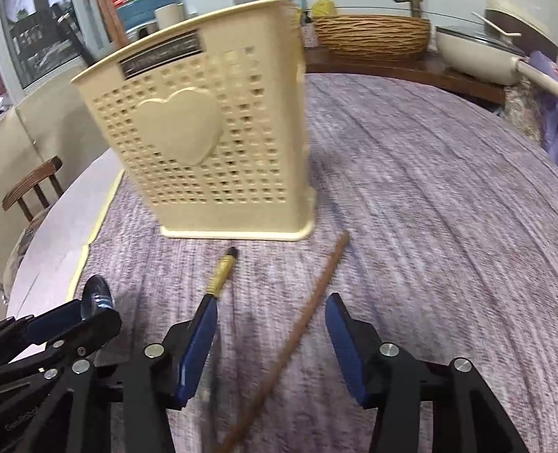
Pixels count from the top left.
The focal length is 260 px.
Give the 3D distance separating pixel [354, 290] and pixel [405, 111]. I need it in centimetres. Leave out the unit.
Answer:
30.6
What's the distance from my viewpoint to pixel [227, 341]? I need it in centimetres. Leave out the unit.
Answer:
14.4
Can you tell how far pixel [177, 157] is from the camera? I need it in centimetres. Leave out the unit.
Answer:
15.2
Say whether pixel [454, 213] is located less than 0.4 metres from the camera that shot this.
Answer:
yes
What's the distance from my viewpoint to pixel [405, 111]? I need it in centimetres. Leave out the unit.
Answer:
32.9
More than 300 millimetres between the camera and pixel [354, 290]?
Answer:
no
